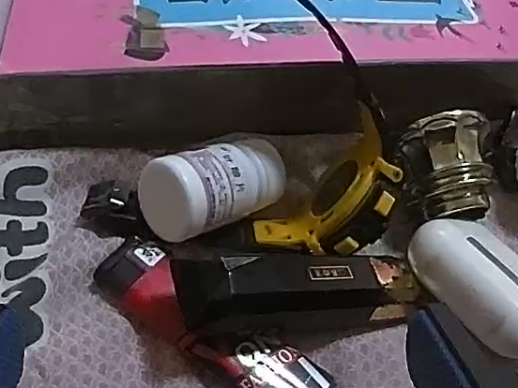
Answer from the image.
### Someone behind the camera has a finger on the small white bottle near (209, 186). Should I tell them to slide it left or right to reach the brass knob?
right

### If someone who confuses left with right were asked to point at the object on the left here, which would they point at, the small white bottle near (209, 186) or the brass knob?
the brass knob

